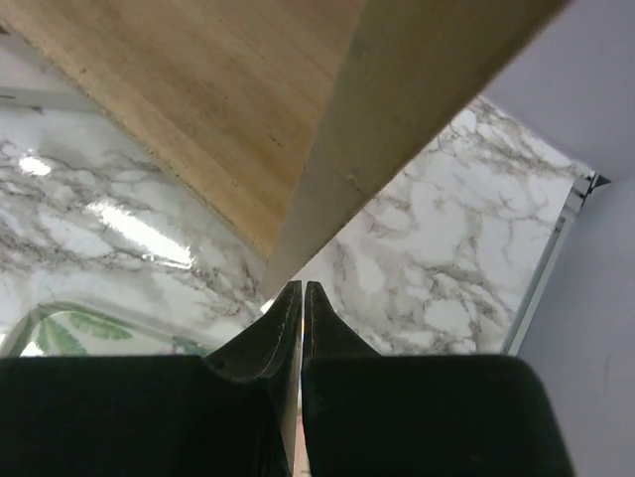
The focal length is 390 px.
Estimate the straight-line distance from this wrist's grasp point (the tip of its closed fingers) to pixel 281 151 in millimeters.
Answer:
86

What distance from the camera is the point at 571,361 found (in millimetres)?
405

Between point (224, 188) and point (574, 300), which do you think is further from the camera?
point (574, 300)

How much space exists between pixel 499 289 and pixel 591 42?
0.273 m

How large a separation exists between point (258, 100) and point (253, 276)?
23.0cm

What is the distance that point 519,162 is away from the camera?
0.494m

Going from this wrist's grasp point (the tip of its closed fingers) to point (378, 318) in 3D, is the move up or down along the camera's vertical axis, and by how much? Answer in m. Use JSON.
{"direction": "down", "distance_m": 0.064}

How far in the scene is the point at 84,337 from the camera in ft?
1.191

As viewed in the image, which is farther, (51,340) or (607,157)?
(607,157)

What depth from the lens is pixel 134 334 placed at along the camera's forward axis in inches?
14.62

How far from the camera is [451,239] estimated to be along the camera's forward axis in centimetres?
45.6

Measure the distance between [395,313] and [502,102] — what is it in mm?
314

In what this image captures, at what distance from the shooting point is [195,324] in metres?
0.387

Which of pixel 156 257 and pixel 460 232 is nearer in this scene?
pixel 156 257

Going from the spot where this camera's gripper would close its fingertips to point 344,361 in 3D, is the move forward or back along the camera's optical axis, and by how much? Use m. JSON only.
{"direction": "back", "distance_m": 0.115}

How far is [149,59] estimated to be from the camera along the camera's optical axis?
8.03 inches

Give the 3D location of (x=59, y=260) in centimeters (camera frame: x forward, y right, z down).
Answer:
(37.6, -25.5, 2.0)

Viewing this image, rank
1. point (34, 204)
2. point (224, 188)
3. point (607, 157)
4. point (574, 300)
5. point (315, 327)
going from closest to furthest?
1. point (315, 327)
2. point (224, 188)
3. point (34, 204)
4. point (574, 300)
5. point (607, 157)

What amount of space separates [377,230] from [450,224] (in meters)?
0.092

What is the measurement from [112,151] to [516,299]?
18.91 inches

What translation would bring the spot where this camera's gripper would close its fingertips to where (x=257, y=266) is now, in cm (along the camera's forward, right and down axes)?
(26.0, -6.0, 0.8)

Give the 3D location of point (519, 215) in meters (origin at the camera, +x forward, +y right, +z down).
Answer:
(0.479, 0.246, -0.031)

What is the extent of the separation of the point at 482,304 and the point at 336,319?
391 millimetres

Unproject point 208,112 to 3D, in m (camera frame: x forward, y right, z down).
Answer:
(0.203, -0.058, -0.067)

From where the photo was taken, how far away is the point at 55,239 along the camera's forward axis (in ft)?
1.245

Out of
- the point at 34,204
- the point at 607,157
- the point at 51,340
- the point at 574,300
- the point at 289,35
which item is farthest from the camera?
the point at 607,157

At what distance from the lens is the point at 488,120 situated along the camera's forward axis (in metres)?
0.499
